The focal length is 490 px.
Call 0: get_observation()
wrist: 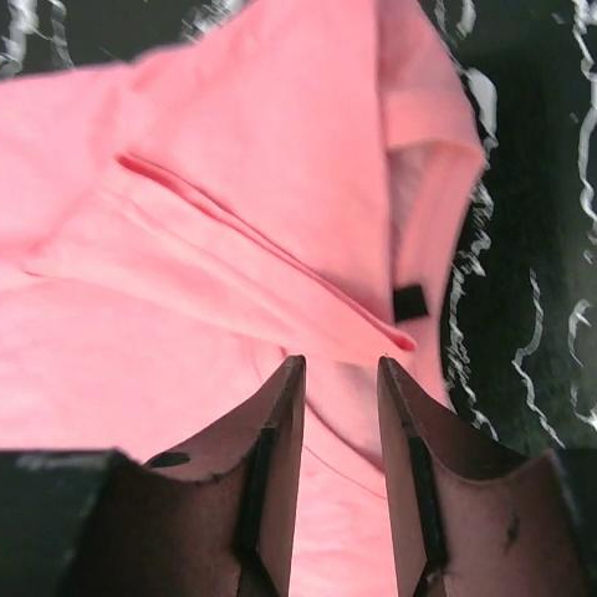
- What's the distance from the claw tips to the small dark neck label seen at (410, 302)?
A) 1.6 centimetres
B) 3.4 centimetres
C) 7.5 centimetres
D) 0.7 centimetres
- C)
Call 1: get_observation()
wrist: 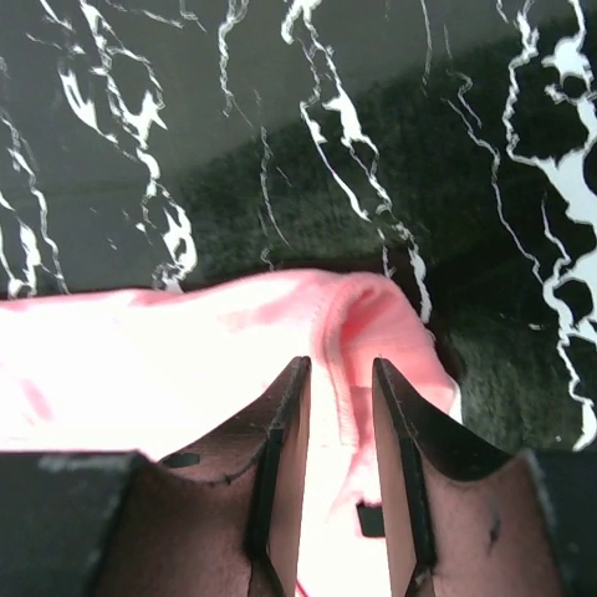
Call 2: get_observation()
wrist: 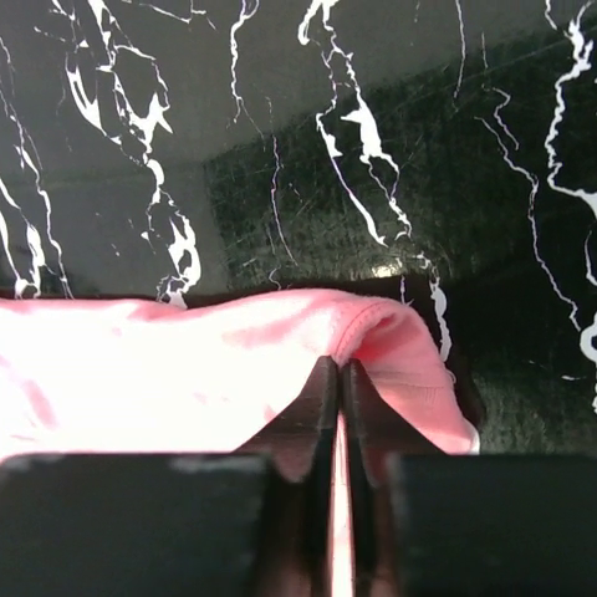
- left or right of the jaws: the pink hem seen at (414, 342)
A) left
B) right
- B)
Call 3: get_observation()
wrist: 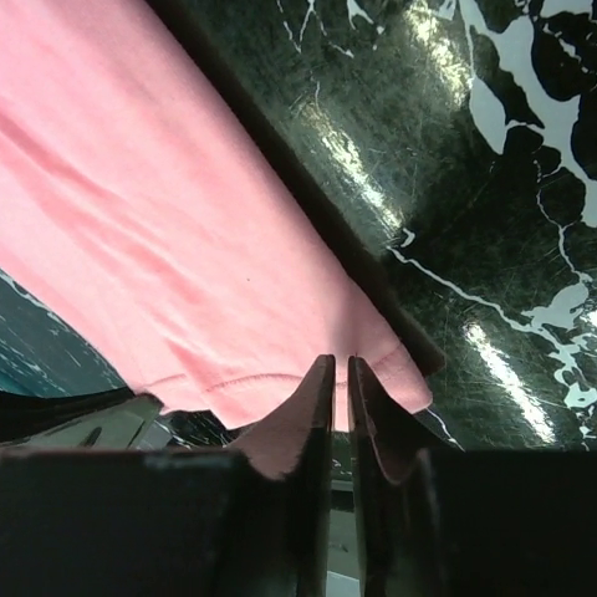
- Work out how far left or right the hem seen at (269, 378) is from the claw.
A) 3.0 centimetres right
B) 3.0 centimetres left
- B)
